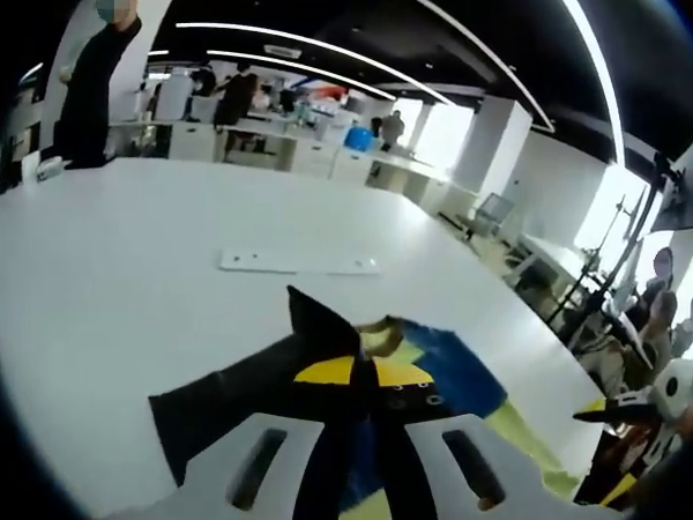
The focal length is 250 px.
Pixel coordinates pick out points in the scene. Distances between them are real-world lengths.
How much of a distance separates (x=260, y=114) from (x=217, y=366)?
557.2cm

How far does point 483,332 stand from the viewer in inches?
15.94

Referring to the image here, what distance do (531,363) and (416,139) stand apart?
5897mm

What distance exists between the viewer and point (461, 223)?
3049 millimetres

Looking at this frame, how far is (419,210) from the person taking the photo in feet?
3.206

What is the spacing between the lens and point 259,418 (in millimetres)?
64

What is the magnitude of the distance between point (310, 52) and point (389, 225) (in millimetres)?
6113

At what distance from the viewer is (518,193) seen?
3.645 m

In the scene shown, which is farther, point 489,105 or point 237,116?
point 489,105

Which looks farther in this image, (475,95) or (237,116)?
(475,95)

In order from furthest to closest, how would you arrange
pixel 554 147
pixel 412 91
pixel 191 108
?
pixel 412 91
pixel 554 147
pixel 191 108

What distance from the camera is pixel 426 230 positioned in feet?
2.600

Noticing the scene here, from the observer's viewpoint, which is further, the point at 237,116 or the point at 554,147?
the point at 554,147

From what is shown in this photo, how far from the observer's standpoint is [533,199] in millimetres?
3388

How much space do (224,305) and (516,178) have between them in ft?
16.377

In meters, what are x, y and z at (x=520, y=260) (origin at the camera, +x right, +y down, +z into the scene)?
(1.703, 0.012, 1.982)

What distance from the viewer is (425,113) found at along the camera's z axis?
497.1 centimetres

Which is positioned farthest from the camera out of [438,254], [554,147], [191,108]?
[554,147]

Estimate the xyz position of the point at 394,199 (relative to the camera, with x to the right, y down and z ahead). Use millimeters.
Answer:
(200, -256, 1001)

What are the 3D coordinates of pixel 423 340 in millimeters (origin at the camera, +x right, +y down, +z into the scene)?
(113, 120, 341)

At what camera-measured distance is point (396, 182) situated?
311.1cm

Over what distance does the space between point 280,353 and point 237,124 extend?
2.271 metres

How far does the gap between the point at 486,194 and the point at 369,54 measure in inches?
150.28
